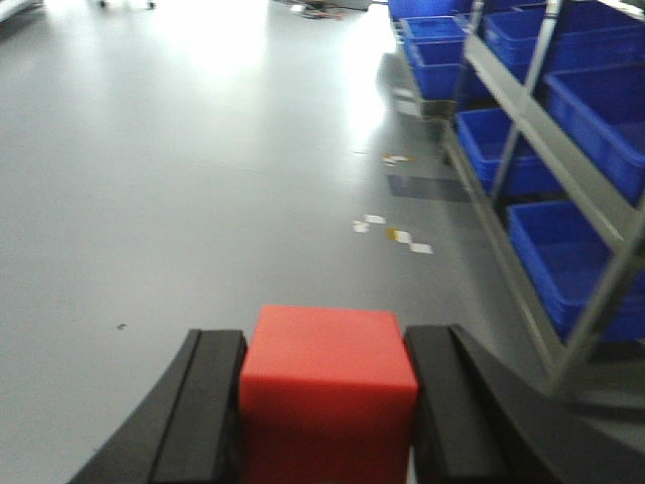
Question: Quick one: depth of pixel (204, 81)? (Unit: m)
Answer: 2.869 m

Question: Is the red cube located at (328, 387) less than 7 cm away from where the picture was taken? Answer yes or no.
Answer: no

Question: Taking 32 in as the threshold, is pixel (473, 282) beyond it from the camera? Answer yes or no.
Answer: yes

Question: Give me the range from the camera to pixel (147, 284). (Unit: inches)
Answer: 59.7 in

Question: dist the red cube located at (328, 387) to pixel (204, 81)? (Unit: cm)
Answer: 298.0 cm

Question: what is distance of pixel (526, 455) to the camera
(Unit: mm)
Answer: 73 mm

